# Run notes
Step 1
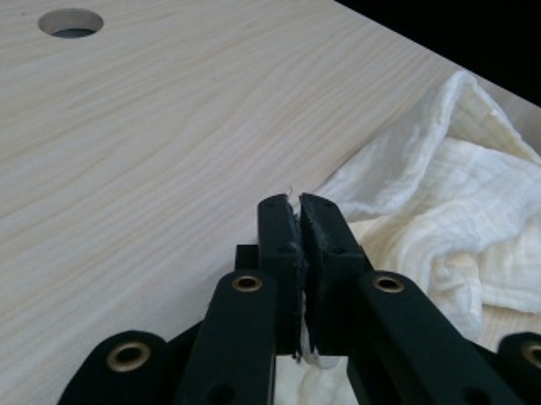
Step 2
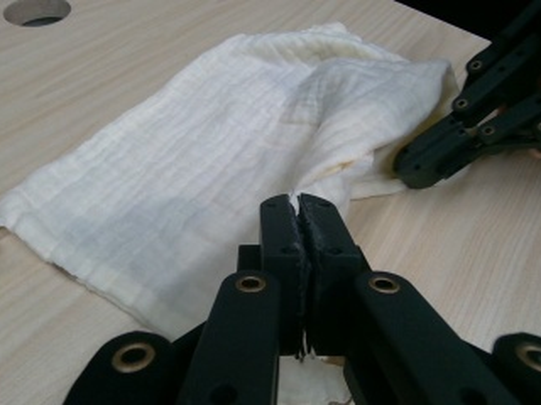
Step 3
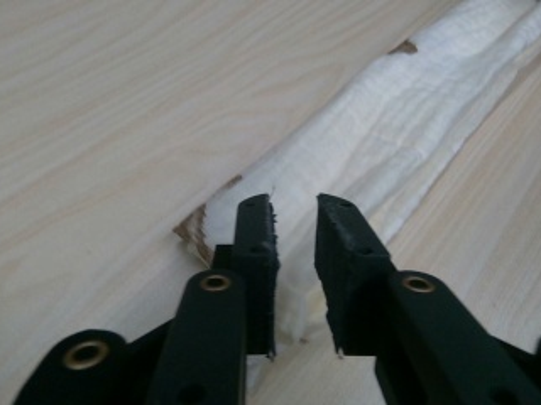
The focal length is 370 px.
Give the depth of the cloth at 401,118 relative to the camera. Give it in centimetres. Relative to the camera, the cloth at 401,118 sits at a depth of 21.8 cm.
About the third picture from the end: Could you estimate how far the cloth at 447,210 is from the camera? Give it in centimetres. Seen from the camera, the cloth at 447,210 lies at a depth of 18.6 cm.
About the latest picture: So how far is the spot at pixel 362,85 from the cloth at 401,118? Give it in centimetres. The spot at pixel 362,85 and the cloth at 401,118 are 3.4 cm apart.
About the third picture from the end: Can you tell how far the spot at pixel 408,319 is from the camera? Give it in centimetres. The distance from the camera to the spot at pixel 408,319 is 6.3 cm.
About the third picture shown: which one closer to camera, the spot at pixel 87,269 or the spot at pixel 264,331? Between the spot at pixel 87,269 and the spot at pixel 264,331, the one closer to the camera is the spot at pixel 264,331.
